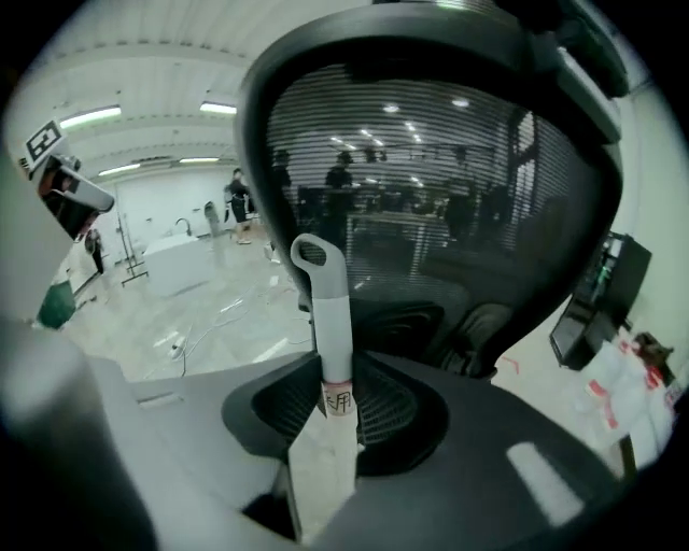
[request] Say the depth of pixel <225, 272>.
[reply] 2.23m
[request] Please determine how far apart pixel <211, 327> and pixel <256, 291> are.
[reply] 0.67m
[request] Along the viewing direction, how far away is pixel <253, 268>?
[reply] 2.36m
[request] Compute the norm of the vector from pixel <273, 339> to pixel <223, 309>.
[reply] 0.75m
